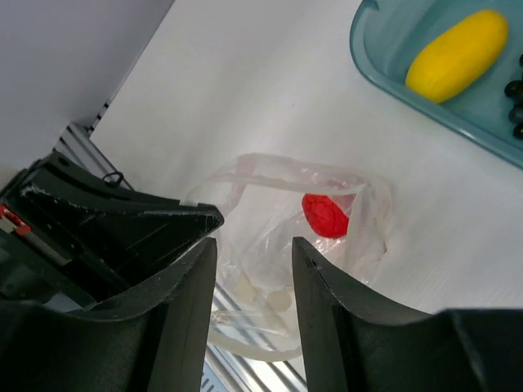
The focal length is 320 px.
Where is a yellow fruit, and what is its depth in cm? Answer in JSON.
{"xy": [466, 51], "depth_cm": 32.2}
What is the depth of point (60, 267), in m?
0.192
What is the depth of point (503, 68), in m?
0.355
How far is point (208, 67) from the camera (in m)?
0.542
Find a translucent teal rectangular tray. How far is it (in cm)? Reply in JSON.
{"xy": [391, 30], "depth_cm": 38.4}
